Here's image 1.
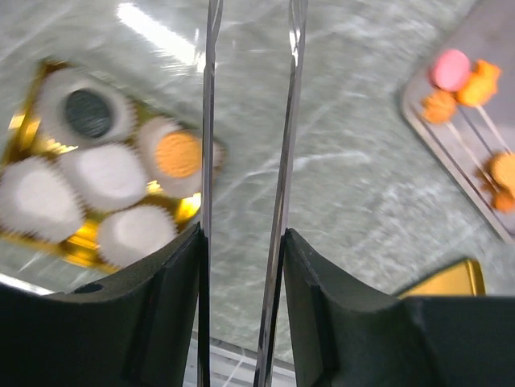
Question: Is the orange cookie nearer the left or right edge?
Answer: left

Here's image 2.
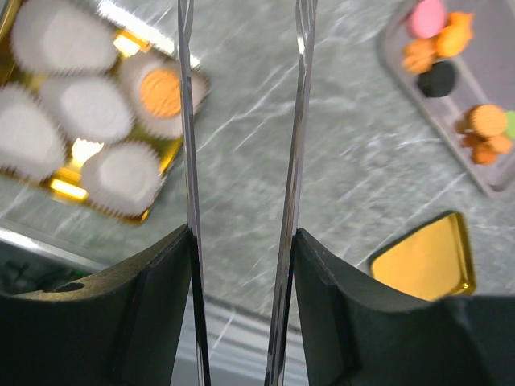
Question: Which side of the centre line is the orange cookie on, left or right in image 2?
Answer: left

